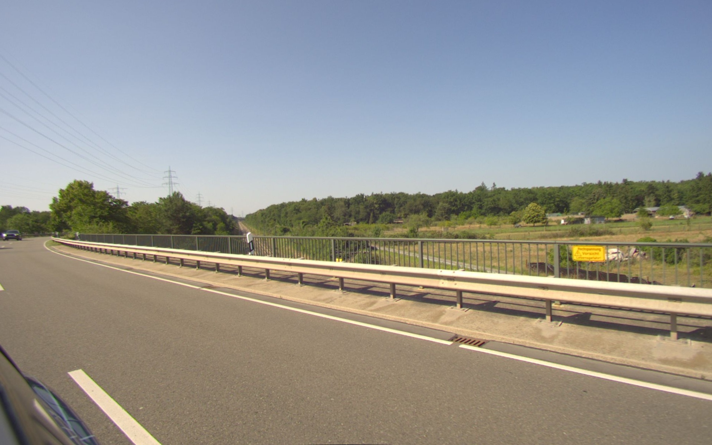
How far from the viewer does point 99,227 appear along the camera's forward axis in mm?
51147

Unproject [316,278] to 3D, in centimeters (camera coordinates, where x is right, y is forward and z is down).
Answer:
(-71, 775, 117)

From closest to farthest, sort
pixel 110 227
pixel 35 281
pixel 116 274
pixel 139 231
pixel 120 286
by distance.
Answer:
pixel 120 286, pixel 35 281, pixel 116 274, pixel 110 227, pixel 139 231

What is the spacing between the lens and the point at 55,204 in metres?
60.3

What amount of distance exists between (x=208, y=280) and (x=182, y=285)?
0.75 metres

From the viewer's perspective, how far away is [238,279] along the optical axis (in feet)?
34.5

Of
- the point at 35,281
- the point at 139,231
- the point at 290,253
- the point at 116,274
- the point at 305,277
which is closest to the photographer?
the point at 305,277

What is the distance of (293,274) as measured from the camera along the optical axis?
8302mm

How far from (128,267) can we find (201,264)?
7.24 metres

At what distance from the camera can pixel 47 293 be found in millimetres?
10034

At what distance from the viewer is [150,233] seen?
224 ft

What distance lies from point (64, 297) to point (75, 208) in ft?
204

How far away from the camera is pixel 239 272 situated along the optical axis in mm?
9760

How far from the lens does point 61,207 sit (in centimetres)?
5916

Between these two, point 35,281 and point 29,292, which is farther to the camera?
point 35,281

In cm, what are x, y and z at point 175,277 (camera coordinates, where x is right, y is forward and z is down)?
(-589, 1245, 183)

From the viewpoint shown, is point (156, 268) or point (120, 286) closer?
point (120, 286)

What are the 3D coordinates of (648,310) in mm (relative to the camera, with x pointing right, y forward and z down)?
(3341, 4144, 978)

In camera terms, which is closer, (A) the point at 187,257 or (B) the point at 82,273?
(A) the point at 187,257

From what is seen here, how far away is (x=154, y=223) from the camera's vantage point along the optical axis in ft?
237

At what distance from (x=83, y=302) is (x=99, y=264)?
40.0 feet

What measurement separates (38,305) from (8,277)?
8.67 metres

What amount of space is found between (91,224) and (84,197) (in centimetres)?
521
